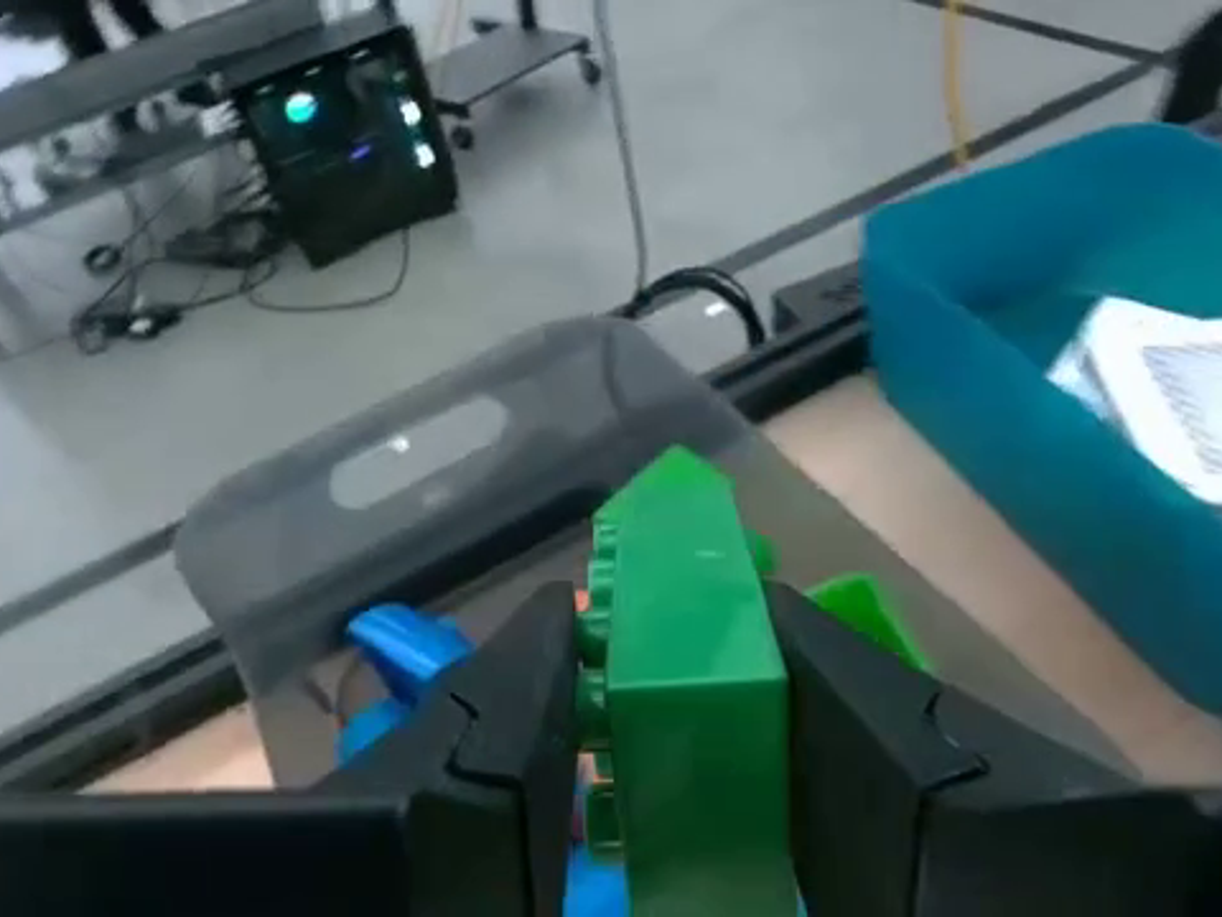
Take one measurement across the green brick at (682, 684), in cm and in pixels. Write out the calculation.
Actual span ≈ 2.1 cm
Endpoints: (582, 688), (788, 680)
Span in pixels = √((788 − 582)² + (688 − 680)²) = 206 px
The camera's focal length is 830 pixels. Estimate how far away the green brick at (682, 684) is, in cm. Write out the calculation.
Distance from the camera = focal length × actual span ÷ span in pixels = 830 × 2.1 ÷ 206 = 8.5 cm
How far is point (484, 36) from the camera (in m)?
2.868
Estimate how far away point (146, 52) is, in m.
2.058
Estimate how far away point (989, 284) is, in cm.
31.8
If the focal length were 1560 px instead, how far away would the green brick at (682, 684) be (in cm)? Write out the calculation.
Distance from the camera = focal length × actual span ÷ span in pixels = 1560 × 2.1 ÷ 206 = 15.9 cm
